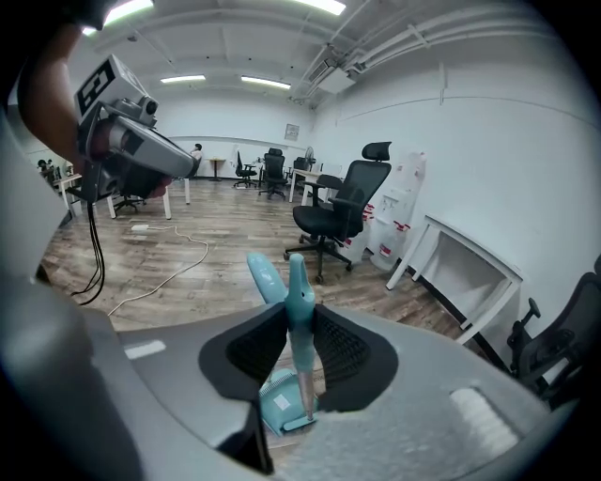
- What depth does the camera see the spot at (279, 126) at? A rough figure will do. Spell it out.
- Three hundred ninety-seven centimetres.
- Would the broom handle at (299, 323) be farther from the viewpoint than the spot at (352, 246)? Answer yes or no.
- No.
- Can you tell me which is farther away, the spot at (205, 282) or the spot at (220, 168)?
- The spot at (220, 168).
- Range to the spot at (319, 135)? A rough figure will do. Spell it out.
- Three hundred seventy-one centimetres.
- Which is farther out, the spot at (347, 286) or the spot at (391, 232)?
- The spot at (391, 232).
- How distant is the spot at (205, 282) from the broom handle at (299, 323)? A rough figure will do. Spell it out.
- One hundred eight centimetres.
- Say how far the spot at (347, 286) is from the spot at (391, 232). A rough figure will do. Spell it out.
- Seventy-six centimetres.
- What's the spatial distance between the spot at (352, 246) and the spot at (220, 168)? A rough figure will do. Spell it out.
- Four hundred eighty-nine centimetres.
